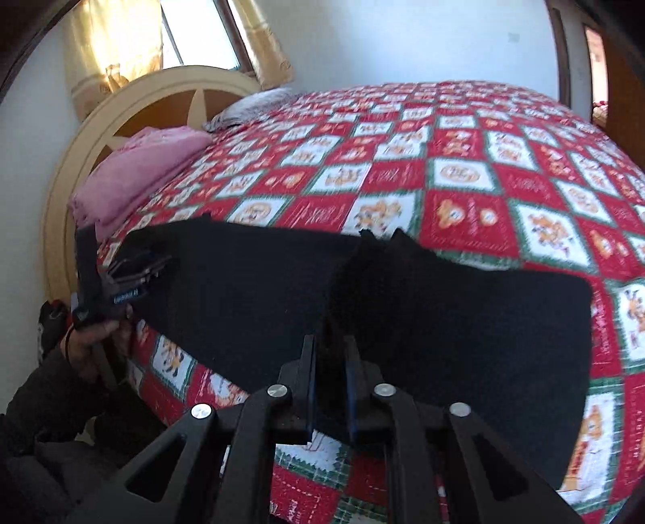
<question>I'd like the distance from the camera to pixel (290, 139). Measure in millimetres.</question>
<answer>531</answer>
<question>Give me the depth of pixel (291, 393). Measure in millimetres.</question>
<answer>74</answer>
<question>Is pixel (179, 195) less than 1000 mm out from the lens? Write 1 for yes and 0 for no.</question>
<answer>1</answer>
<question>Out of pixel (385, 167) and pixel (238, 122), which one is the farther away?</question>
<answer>pixel (238, 122)</answer>
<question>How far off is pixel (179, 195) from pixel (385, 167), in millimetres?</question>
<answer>474</answer>
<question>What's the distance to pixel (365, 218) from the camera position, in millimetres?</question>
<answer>254</answer>
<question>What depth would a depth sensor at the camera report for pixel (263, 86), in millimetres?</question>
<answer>1392</answer>
